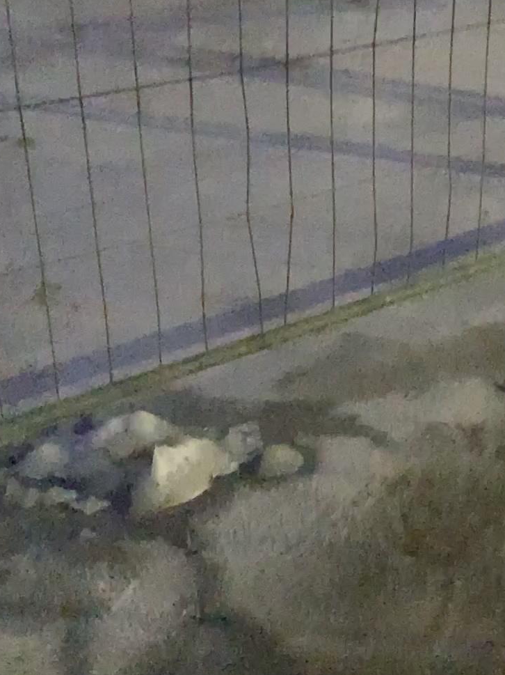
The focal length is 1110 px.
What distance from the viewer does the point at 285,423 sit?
232 cm

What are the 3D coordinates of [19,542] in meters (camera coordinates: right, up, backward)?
(-0.41, -0.36, -2.04)

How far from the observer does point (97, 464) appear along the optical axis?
7.29 ft

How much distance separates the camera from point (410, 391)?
240cm

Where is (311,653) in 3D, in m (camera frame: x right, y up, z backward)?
(0.10, -0.49, -1.80)

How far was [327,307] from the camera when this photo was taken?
8.91ft

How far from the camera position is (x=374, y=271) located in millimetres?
2843

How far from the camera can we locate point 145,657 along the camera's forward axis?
181 centimetres

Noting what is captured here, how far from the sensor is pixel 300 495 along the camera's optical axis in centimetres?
212

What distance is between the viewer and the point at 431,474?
216 centimetres

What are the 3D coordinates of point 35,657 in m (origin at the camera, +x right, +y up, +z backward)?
(-0.34, -0.50, -1.82)

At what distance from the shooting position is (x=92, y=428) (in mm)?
2320
